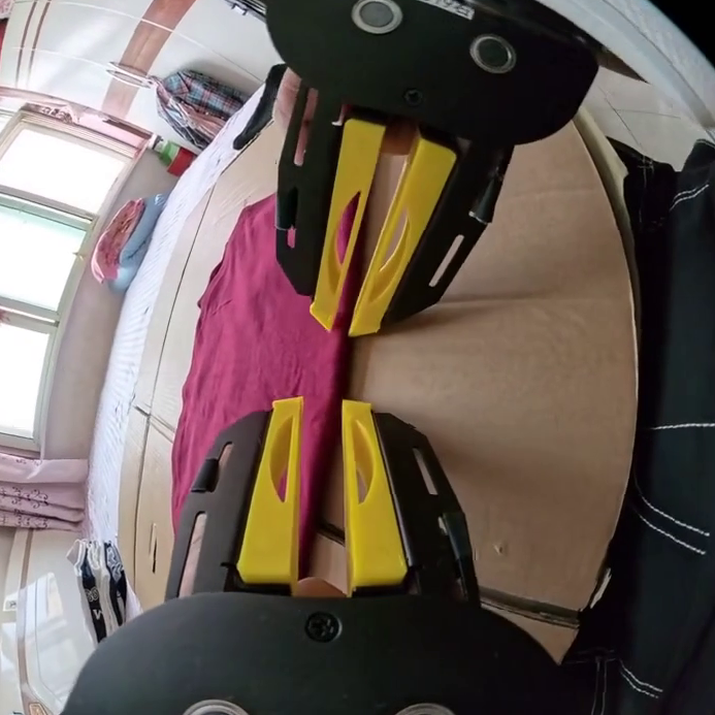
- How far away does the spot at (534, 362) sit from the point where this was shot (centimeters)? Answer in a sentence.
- The depth is 23.6 cm.
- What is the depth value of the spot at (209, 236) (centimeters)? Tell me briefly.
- About 87.2 cm from the camera.
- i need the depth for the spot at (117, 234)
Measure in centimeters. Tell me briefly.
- Close to 253.0 cm.
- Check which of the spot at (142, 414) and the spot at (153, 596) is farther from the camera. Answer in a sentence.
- The spot at (142, 414) lies farther out.
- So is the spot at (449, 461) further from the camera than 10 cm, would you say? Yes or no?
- yes
